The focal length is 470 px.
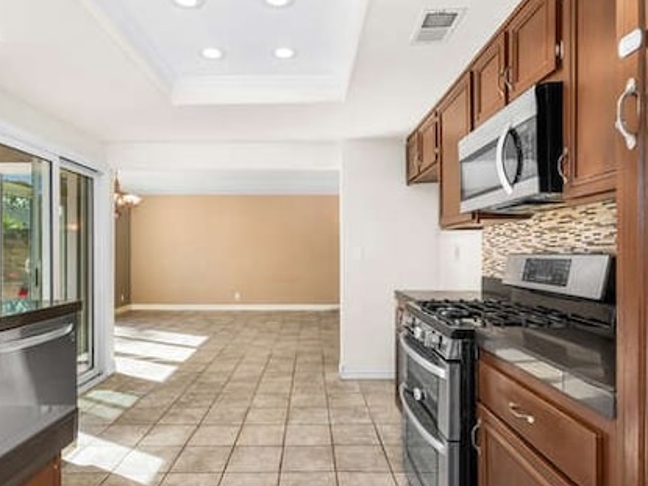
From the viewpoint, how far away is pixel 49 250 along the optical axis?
3.49 m

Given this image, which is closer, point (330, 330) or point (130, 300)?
point (330, 330)

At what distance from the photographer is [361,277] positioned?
14.1ft

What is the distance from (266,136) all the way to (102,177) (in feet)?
5.22

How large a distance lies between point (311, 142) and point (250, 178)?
138 inches

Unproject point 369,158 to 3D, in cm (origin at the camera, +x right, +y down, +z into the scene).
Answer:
(41, -76, 429)

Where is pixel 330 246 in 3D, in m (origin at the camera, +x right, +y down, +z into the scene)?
(0.11, 0.07, 8.86)

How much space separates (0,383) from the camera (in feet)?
6.22

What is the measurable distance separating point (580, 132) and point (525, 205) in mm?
565

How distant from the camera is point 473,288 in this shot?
11.2 feet

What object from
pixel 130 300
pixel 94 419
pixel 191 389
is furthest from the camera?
pixel 130 300

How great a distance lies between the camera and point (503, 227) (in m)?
2.80

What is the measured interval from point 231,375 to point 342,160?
89.2 inches

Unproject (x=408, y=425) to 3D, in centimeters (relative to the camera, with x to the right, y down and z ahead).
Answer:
(41, 90, 228)

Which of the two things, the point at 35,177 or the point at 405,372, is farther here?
the point at 35,177

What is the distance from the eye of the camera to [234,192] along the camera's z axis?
345 inches

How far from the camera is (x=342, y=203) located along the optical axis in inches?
168

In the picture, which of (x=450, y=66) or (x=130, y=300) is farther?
(x=130, y=300)

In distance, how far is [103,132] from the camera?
13.2ft

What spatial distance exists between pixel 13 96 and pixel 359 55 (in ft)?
7.53

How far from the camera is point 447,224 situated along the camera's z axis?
9.42 feet

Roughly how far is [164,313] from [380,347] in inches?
212

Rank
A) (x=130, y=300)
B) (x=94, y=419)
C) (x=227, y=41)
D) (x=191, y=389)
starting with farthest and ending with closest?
(x=130, y=300) > (x=191, y=389) > (x=94, y=419) > (x=227, y=41)
